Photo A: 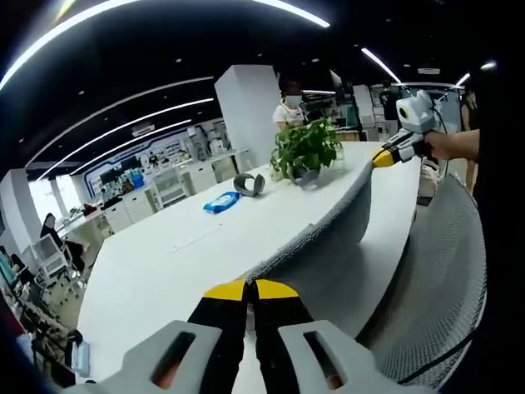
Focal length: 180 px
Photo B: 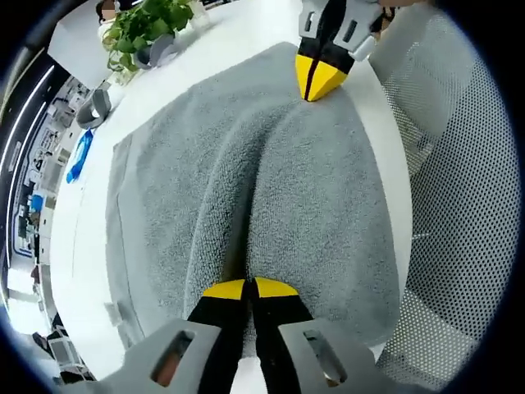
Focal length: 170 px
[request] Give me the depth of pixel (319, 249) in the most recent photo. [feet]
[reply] About 0.4 feet.
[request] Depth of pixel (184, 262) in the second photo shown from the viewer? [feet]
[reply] About 0.4 feet.
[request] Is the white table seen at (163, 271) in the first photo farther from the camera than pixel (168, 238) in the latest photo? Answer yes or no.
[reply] Yes.
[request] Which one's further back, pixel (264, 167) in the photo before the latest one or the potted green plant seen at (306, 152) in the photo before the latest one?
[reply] Pixel (264, 167) in the photo before the latest one.
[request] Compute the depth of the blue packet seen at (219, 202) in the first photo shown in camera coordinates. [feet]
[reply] About 2.7 feet.
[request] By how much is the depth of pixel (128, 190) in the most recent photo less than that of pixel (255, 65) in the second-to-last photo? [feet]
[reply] 9.5 feet.
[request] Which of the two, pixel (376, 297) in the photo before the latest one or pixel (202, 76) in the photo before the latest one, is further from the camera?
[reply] Pixel (202, 76) in the photo before the latest one.
